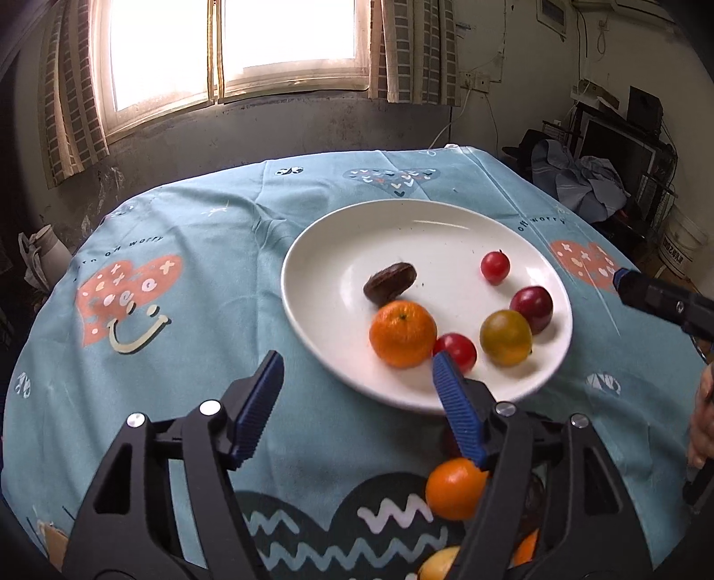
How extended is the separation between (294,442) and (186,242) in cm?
25.6

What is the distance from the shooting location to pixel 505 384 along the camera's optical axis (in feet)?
0.522

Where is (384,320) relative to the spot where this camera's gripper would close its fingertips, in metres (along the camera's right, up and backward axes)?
(0.018, 0.011, -0.042)

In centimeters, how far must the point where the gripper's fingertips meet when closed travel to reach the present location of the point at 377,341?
4.4

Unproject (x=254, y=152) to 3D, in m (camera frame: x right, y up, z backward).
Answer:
(-0.376, 0.482, -0.876)

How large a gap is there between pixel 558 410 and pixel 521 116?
140.9 cm

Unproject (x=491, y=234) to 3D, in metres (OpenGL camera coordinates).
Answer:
(0.156, 0.057, -0.288)

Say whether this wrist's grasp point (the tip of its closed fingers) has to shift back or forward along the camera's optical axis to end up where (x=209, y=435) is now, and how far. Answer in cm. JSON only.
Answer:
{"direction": "back", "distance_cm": 7.2}

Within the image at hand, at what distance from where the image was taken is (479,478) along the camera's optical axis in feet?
0.336

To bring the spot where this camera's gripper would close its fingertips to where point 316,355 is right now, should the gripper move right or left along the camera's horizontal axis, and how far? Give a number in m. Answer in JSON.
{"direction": "left", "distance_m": 0.024}

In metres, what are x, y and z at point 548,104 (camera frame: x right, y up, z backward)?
(0.990, 0.926, -0.921)

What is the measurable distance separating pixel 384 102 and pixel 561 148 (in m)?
0.782

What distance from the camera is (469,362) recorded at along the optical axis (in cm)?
16.4

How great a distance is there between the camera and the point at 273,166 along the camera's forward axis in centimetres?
49.6

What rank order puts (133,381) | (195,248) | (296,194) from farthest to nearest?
(296,194), (195,248), (133,381)

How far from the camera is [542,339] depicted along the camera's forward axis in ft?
0.606

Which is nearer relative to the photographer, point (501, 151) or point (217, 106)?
point (217, 106)

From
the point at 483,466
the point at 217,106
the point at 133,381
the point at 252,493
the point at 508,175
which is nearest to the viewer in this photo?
the point at 483,466

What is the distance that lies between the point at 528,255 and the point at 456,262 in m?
0.084

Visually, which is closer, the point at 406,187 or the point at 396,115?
the point at 406,187

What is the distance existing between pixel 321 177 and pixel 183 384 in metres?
0.362

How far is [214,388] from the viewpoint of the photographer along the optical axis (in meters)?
0.165

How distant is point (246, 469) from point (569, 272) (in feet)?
1.205

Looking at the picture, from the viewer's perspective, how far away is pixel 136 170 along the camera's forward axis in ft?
2.396

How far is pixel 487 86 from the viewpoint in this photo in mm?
898

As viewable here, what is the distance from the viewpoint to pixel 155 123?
25.94 inches
